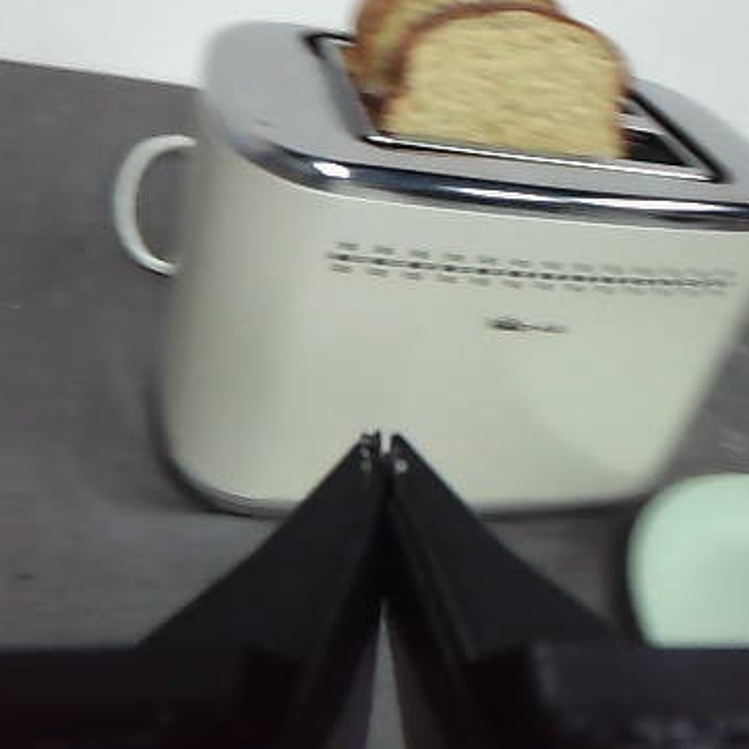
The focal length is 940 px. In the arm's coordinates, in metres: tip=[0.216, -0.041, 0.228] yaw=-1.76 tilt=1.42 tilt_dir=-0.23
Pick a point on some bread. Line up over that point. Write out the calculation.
Bread: at (520, 77)
Spot straight below the gripper: below the image
Offset right in the image ≈ 0.059 m
Offset up in the image ≈ 0.257 m
Image right, in the arm's axes = (cos(yaw), sin(yaw)) = (cos(-1.76), sin(-1.76)) = (-0.188, -0.982)
Image up, in the arm's axes = (-sin(yaw), cos(yaw)) = (0.982, -0.188)
Move = offset right × image right + offset up × image up = 0.059 × (-0.188, -0.982) + 0.257 × (0.982, -0.188) = (0.241, -0.106) m
Goal = tip + move = (0.216, -0.041) + (0.241, -0.106) = (0.457, -0.147) m
Distance to move = √(0.241² + (-0.106)²) = 0.263 m
Lined up to begin with (within 0.02 m)? 0.263 ≥ 0.02, so no
